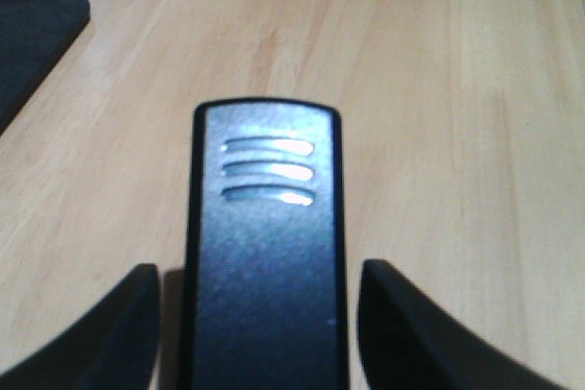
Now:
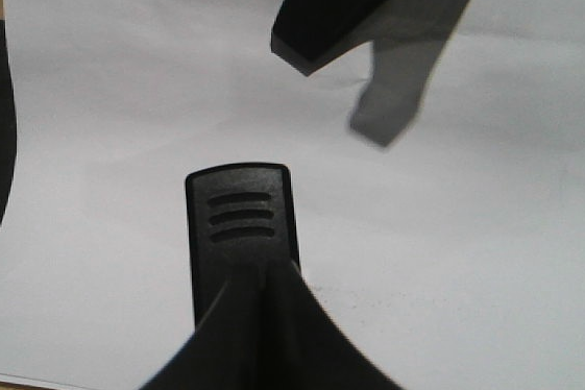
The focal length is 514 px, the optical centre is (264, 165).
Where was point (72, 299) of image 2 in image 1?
[2, 293]
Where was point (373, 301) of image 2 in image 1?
hidden
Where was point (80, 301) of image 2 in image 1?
[13, 297]
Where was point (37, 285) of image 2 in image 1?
out of view
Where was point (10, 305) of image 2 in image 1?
out of view
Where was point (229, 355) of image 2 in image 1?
on the gripper
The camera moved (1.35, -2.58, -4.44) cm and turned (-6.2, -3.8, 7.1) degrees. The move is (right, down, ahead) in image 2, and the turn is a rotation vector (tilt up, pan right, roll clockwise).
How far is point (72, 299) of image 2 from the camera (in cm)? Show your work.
In image 1: (2, 293)
Lens distortion: small
Corrected for the turn = (2, 293) rotated by (6.2, 3.8, -7.1) degrees = (62, 260)
Shift in y = 260 - 299 = -39 px
Pixels from centre = 260 - 165 = 95 px
Depth = (focal length * move down - pixels from centre * move ahead) / shift = (514 * (-2.58) - 95 * (-4.44)) / (-39) = (-1326.12 - (-421.8)) / (-39) = -904.32 / (-39) = 23.2 cm
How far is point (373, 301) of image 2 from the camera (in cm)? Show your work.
In image 1: hidden, so can't triangulate
Depth ≈ 21.9 cm
